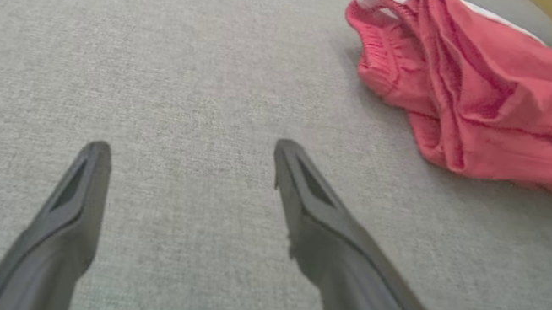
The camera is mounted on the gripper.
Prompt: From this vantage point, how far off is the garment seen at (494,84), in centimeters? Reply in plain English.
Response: The garment seen at (494,84) appears at a camera distance of 21.7 centimeters.

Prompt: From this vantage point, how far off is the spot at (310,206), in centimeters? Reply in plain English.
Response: The spot at (310,206) appears at a camera distance of 9.1 centimeters.

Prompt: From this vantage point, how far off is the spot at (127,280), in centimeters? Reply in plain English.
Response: The spot at (127,280) appears at a camera distance of 13.5 centimeters.

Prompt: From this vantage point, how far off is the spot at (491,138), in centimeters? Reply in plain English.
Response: The spot at (491,138) appears at a camera distance of 21.6 centimeters.

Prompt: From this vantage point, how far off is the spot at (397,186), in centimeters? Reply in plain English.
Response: The spot at (397,186) appears at a camera distance of 20.9 centimeters.

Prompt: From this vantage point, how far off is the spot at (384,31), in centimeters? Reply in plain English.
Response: The spot at (384,31) appears at a camera distance of 26.1 centimeters.

